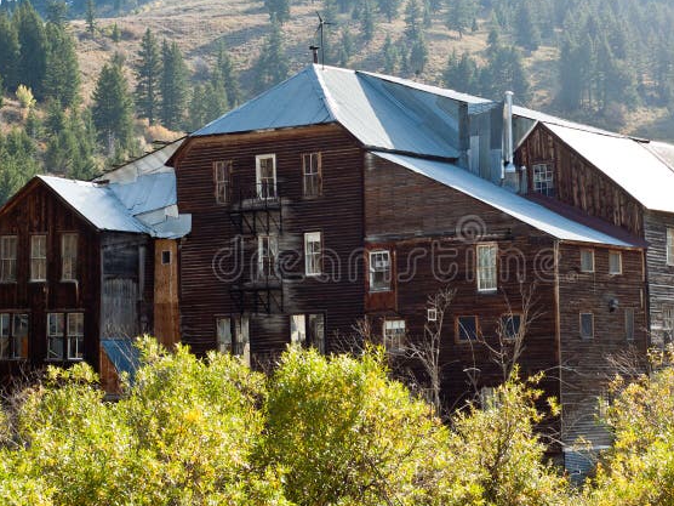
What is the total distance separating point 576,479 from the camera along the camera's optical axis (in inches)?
1865

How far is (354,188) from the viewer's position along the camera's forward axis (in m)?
53.3

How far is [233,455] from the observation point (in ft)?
87.4

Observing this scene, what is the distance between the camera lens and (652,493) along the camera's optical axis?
27558 mm

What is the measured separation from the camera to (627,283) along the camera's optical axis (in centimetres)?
5203

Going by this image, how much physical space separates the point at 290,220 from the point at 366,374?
25.0 m

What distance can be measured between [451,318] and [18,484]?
28414mm

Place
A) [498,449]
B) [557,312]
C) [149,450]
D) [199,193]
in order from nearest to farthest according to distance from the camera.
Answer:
[149,450], [498,449], [557,312], [199,193]

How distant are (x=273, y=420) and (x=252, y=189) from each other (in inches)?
1021

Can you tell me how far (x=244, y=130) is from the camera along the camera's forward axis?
5584cm

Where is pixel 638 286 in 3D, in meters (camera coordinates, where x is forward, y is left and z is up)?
(52.57, -11.54, -1.30)

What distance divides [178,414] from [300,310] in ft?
86.7

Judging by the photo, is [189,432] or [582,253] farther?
[582,253]

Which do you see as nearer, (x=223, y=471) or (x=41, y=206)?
(x=223, y=471)

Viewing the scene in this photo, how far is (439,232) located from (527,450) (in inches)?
783

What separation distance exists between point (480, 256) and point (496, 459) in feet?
63.1

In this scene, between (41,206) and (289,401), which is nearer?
(289,401)

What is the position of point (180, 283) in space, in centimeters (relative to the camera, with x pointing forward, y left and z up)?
(5723, 646, -125)

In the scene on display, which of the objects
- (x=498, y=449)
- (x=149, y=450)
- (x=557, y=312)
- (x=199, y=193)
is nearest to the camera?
(x=149, y=450)

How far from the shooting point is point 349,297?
173 ft

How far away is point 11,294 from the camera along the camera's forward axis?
6088 centimetres

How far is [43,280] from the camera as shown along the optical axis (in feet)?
197

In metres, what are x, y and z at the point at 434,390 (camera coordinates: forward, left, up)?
(47.39, -3.35, -4.70)
